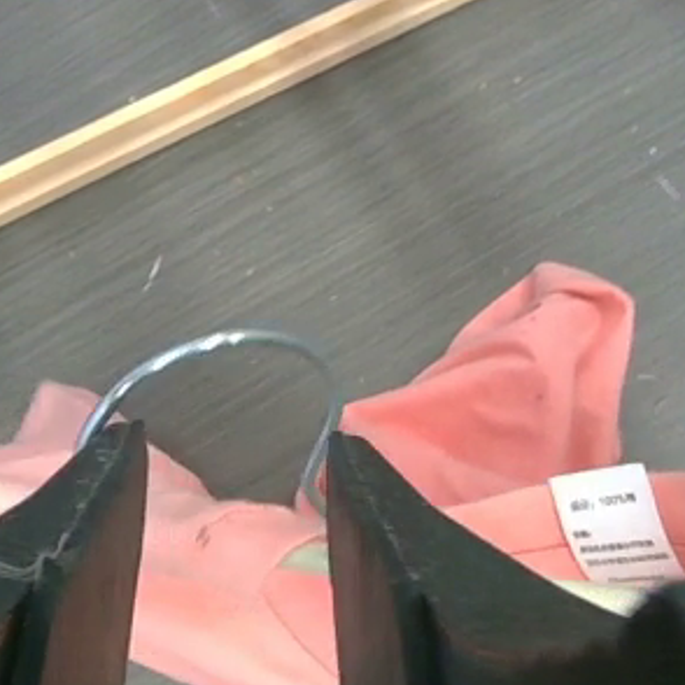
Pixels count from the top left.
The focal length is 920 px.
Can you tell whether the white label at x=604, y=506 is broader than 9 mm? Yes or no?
yes
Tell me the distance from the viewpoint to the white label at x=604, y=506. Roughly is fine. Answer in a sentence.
The distance between the lens and the white label at x=604, y=506 is 217 mm.
